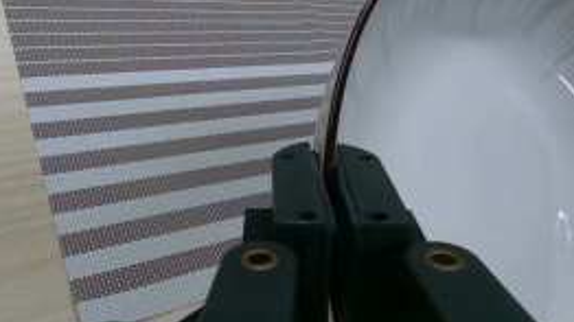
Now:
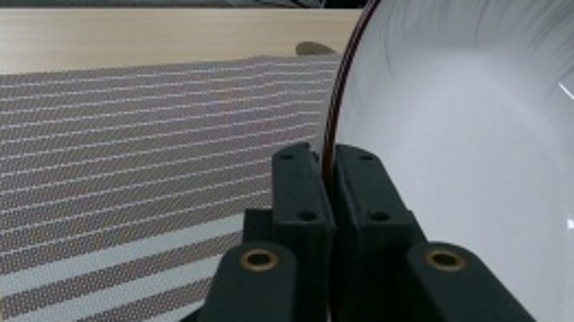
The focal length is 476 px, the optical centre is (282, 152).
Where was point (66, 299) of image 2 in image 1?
[83, 101]
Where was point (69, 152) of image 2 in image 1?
[86, 0]
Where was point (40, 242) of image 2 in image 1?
[60, 59]
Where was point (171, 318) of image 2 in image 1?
[174, 129]
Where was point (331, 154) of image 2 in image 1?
on the gripper
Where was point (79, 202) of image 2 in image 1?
[95, 37]
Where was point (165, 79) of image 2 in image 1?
out of view
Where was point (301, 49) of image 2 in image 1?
out of view
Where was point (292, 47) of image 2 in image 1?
out of view
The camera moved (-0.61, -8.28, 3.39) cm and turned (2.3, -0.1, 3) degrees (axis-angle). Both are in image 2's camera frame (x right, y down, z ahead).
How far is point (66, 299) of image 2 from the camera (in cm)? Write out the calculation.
Match in image 1: (83, 101)
Lens distortion: small
With the camera's turn undone = (83, 101) rotated by (-2.3, 0.1, -3) degrees = (83, 131)
Shift in y = 131 - 299 = -168 px
Pixels from centre = 131 - 152 = -21 px
Depth = (focal length * move down - pixels from centre * move ahead) / shift = (476 * (-8.28) - (-21) * 3.39) / (-168) = (-3941.28 - (-71.19)) / (-168) = -3870.09 / (-168) = 23.0 cm
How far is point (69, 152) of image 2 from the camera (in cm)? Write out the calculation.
Match in image 1: (86, 0)
Lens distortion: small
With the camera's turn undone = (86, 0) rotated by (-2.3, 0.1, -3) degrees = (82, 31)
Shift in y = 31 - 152 = -121 px
Pixels from centre = 31 - 152 = -121 px
Depth = (focal length * move down - pixels from centre * move ahead) / shift = (476 * (-8.28) - (-121) * 3.39) / (-121) = (-3941.28 - (-410.19)) / (-121) = -3531.09 / (-121) = 29.2 cm
